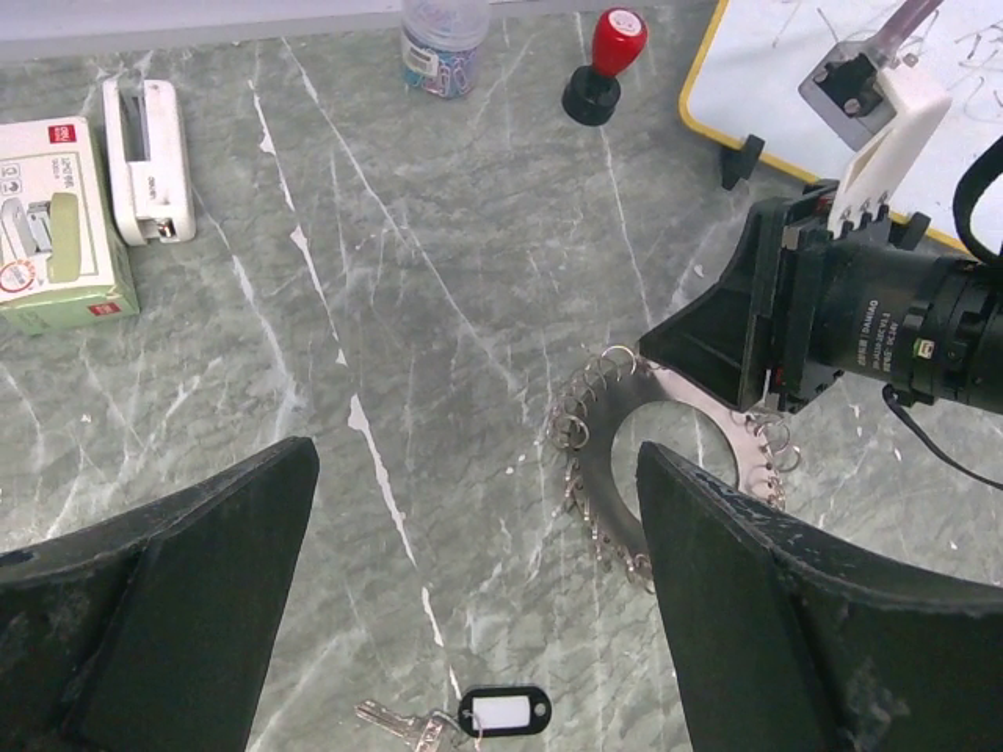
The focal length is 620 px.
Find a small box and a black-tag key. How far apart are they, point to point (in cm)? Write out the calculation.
Small box: pixel (55, 206), depth: about 31.1 cm
Black-tag key: pixel (502, 713), depth: about 30.7 cm
Gap in the image plane: about 34.5 cm
Depth gap = 31.1 - 30.7 = 0.4 cm
Distance = sqrt(gap in the image plane^2 + depth gap^2) = sqrt(34.5^2 + 0.4^2) = 34.5 cm
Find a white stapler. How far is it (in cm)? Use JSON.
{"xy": [146, 141], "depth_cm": 35.0}
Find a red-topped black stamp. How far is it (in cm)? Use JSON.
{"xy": [604, 65], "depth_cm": 42.5}
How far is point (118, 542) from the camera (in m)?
0.08
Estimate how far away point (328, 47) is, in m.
0.44
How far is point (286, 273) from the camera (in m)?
0.37
